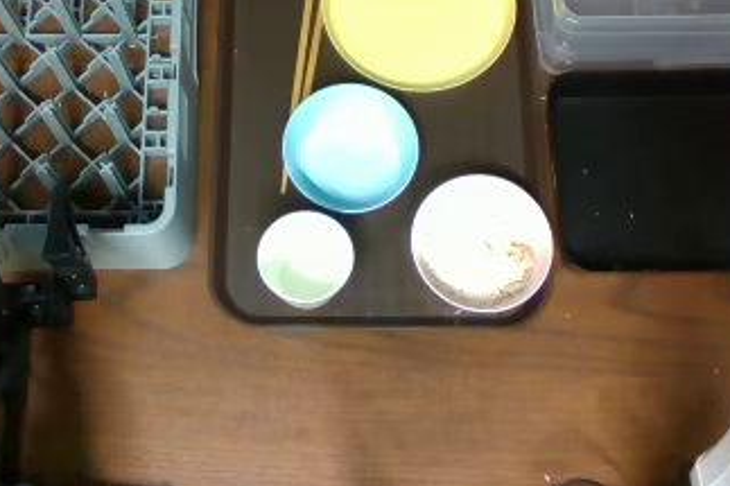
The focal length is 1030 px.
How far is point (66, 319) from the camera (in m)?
0.733
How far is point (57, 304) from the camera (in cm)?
70.0
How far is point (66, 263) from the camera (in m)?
0.707
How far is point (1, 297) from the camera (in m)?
0.688
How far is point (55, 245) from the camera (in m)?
0.704
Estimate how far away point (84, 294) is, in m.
0.749
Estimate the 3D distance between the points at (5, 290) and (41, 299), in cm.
2.7
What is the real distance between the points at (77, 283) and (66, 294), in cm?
2.7
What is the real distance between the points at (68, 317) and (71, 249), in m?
0.059
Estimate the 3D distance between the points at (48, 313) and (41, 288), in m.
0.029
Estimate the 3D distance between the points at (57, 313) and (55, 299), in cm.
2.7
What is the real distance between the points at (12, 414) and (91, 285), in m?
0.108
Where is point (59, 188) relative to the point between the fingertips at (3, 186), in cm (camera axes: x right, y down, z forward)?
4.5, 0.1, -1.5
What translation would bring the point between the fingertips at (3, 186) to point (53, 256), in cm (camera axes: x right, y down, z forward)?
5.1, 4.4, -6.2
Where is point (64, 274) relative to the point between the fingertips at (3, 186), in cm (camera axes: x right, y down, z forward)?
5.5, 5.9, -4.6
